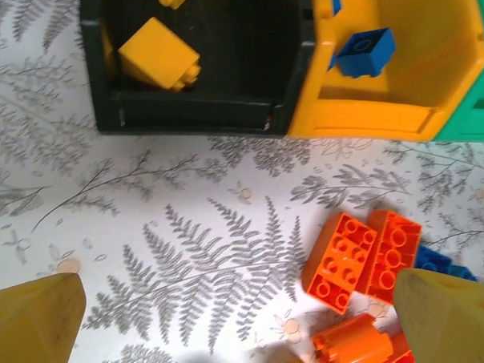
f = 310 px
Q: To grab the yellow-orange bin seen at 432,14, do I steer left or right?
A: Right
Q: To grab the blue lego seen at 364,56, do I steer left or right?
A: Right
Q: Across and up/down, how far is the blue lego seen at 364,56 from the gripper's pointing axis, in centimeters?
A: 9.6 cm to the right and 4.8 cm up
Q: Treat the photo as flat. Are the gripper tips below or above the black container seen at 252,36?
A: Below
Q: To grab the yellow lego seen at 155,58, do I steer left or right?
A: Left
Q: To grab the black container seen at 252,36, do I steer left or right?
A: Right
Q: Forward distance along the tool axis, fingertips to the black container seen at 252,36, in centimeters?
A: 19.7 cm
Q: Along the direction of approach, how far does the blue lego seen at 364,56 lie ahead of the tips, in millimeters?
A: 177 mm
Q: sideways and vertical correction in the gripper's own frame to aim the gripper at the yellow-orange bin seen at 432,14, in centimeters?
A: 14.5 cm to the right and 7.6 cm up
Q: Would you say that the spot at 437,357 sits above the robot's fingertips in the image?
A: No
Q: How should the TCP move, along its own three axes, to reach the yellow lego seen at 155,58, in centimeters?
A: 5.0 cm to the left, 5.1 cm up and 13.4 cm forward
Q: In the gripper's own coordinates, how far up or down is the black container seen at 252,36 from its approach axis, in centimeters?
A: 6.0 cm up
